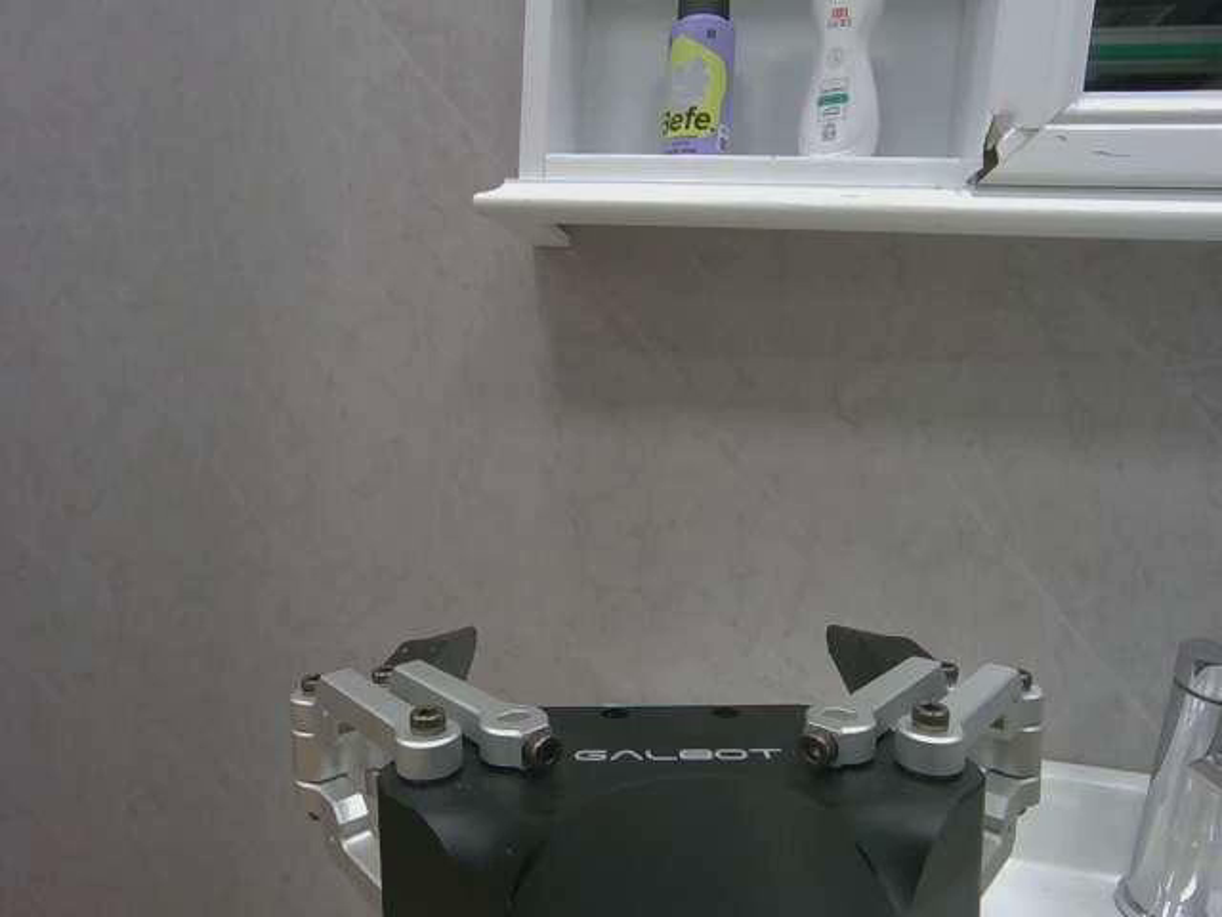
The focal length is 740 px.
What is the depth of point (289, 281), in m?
0.60
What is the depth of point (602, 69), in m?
0.53
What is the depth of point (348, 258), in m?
0.59
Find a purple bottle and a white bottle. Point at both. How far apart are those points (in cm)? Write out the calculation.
Purple bottle: at (697, 86), depth ≈ 45.9 cm
White bottle: at (841, 86), depth ≈ 44.0 cm
Gap in the image plane ≈ 8.4 cm
Depth gap = 45.9 - 44.0 = 1.9 cm
Total distance = sqrt(gap in the image plane^2 + depth gap^2) = sqrt(8.4^2 + 1.9^2) = 8.6 cm
